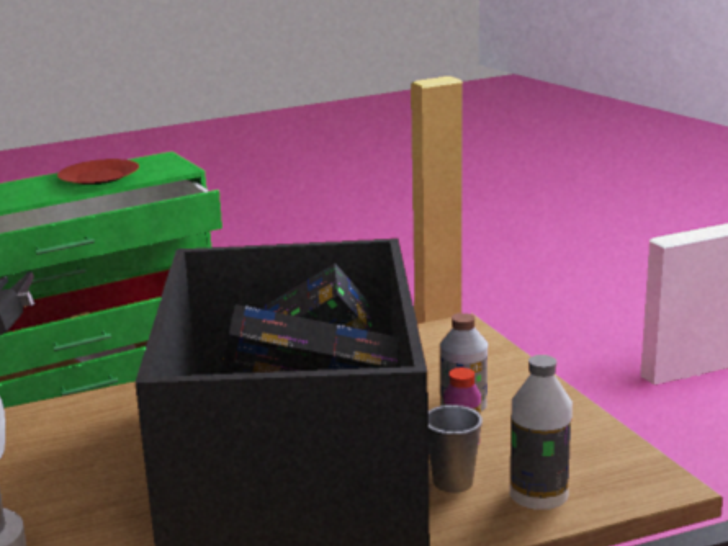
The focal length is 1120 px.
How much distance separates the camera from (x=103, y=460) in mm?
1421

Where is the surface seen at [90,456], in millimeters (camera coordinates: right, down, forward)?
(-354, 240, 1429)

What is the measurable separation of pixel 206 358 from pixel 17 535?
42.4cm

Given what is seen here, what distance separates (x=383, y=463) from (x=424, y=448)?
4.6 centimetres

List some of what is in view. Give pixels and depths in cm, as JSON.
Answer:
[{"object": "cup", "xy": [453, 447], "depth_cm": 131.0}, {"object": "box", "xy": [301, 344], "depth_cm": 127.2}, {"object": "bottle", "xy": [540, 438], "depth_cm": 127.4}]

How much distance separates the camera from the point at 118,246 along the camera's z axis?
2.616 metres

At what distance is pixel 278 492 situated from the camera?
1.196 m

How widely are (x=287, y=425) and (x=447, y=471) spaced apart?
250 mm

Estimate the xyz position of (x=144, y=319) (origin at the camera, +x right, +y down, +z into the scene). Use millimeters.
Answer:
(-527, 112, 2666)

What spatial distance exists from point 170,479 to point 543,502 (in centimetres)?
42.6

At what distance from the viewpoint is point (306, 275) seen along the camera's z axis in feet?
4.994

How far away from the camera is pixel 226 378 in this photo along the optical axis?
114.5 cm

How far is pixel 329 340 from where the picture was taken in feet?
4.206

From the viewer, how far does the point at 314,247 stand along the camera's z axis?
1508 mm

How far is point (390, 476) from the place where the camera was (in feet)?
3.915
